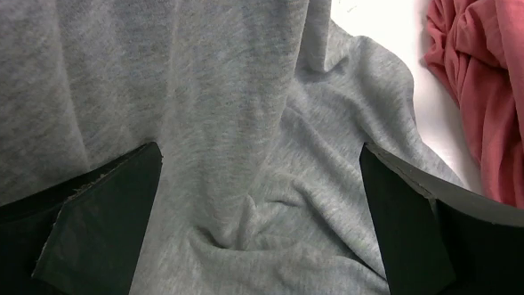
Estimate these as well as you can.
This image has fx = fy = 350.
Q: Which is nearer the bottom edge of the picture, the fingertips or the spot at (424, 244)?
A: The spot at (424, 244) is nearer the bottom of the picture than the fingertips.
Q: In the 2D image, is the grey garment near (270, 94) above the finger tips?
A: Yep.
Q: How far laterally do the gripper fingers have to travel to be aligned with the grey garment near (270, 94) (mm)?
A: The sideways correction needed to align the end effector with the grey garment is 5 mm to the right.
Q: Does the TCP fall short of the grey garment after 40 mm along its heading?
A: Nope.
